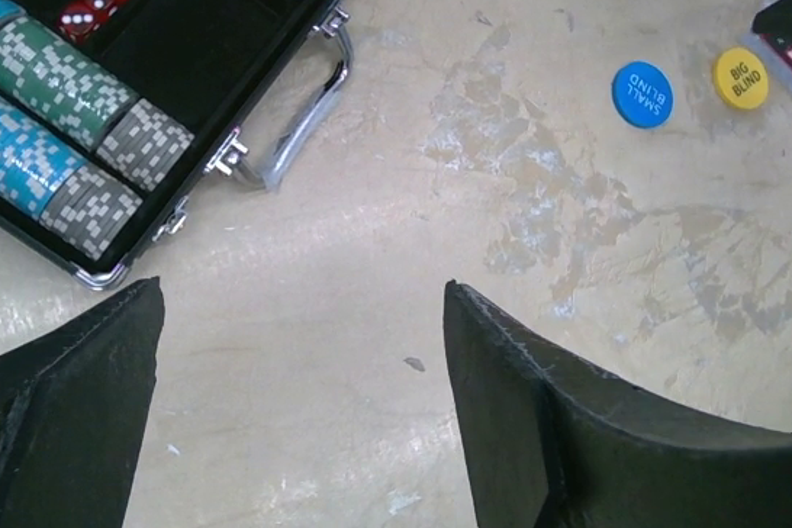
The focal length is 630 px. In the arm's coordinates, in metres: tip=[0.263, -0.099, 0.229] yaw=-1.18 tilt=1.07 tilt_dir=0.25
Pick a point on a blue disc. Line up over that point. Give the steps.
Blue disc: pixel (640, 83)
Going straight down, the gripper lands at: (223, 310)
Error right in the picture ≈ 0.295 m
Error up in the picture ≈ 0.166 m
Picture right, in the arm's axes = (cos(yaw), sin(yaw)) = (cos(-1.18), sin(-1.18)) = (0.381, -0.925)
Picture up, in the arm's axes = (-sin(yaw), cos(yaw)) = (0.925, 0.381)
Move = error right * picture right + error up * picture up = 0.295 * (0.381, -0.925) + 0.166 * (0.925, 0.381) = (0.266, -0.210) m
Goal = tip + move = (0.263, -0.099) + (0.266, -0.210) = (0.529, -0.309) m
Length of the move = sqrt(0.266^2 + (-0.210)^2) = 0.339 m
Lined up before the move (within 0.02 m)? 0.339 >= 0.02, so no
